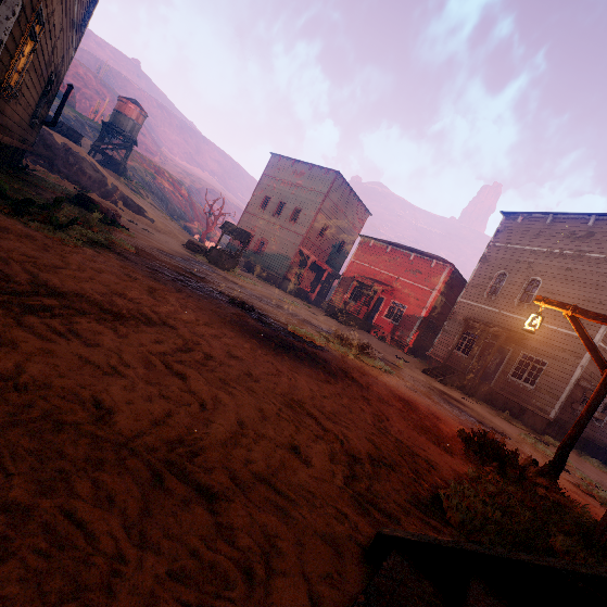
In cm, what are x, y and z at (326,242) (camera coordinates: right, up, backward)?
(216, 570, -3292)

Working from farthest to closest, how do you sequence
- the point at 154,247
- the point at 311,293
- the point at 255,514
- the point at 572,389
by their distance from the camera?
the point at 311,293 → the point at 572,389 → the point at 154,247 → the point at 255,514

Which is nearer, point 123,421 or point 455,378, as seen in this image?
point 123,421

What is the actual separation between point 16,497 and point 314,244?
31.1 metres

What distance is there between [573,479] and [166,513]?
10759 mm

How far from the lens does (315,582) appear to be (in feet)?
4.95

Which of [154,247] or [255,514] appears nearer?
[255,514]

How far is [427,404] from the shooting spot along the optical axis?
327 inches

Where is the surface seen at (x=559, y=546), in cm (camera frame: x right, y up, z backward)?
(254, -241, -329)

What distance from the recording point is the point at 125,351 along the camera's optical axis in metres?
2.86

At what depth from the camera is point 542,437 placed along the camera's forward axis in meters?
14.1

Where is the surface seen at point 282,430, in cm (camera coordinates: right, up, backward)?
(-17, -107, -289)

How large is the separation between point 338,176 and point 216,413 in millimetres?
30174

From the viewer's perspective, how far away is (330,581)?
5.08 ft

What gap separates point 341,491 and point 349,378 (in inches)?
167

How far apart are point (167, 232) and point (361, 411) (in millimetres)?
21188

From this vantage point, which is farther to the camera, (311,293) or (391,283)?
(311,293)

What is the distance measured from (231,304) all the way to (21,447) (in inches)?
265

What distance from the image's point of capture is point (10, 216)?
18.1 feet

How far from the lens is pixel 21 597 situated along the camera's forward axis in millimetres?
974

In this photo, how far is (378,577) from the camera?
1.47 meters

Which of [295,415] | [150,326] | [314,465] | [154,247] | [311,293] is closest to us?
[314,465]

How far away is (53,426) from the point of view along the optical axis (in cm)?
169
